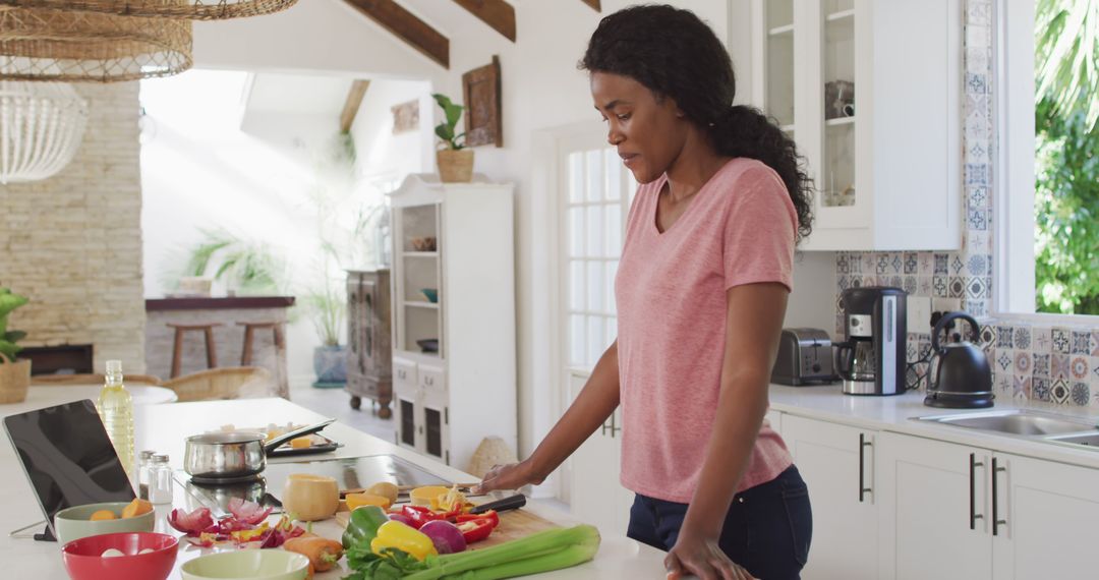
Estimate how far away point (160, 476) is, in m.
1.983
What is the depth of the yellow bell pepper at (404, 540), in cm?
142.6
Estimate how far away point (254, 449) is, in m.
2.090
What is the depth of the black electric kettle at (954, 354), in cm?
332.2
